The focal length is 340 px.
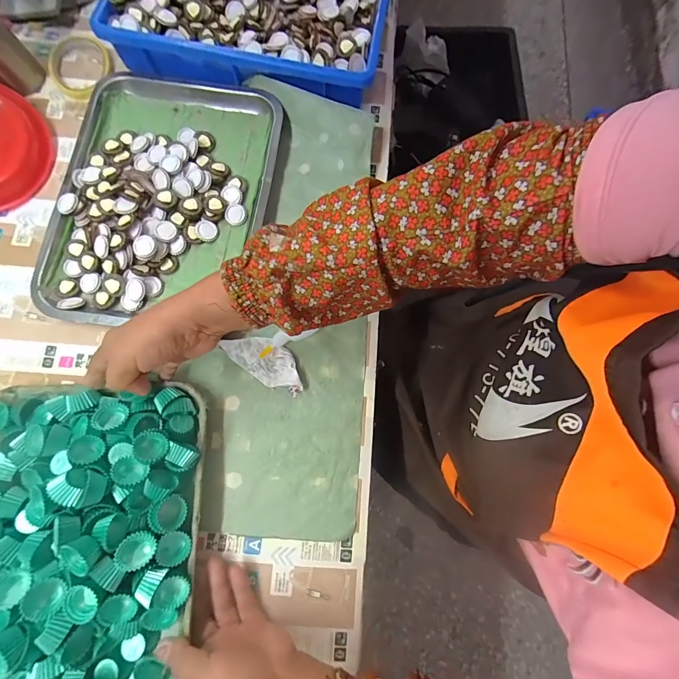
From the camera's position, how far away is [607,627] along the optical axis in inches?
7.80

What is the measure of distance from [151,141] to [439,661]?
1461 millimetres

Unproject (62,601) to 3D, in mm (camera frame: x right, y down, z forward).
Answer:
(-253, 240, 313)

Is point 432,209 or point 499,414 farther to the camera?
point 499,414

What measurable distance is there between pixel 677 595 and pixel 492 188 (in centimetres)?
24.1

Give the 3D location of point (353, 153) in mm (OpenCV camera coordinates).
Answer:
(19, -251, 461)

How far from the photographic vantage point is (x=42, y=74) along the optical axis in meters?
0.50

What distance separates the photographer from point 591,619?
8.12 inches

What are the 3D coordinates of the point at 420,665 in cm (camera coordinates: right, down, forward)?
(24.2, 97.9, 102.7)

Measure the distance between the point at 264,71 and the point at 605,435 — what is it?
1.781 ft

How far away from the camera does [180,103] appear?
481 mm

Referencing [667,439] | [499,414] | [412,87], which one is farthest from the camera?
[412,87]

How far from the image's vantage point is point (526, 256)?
0.24 metres

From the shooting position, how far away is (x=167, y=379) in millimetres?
396

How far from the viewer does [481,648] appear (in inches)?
40.67

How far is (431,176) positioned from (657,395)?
0.637 ft

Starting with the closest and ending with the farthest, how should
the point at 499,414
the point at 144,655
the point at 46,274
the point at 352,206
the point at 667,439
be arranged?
the point at 667,439 < the point at 352,206 < the point at 499,414 < the point at 144,655 < the point at 46,274

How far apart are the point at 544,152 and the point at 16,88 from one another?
0.68 metres

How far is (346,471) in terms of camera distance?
402 millimetres

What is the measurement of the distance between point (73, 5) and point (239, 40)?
301 millimetres

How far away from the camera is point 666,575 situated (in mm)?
171

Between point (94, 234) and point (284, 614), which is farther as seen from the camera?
point (94, 234)

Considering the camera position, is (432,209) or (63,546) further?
(63,546)
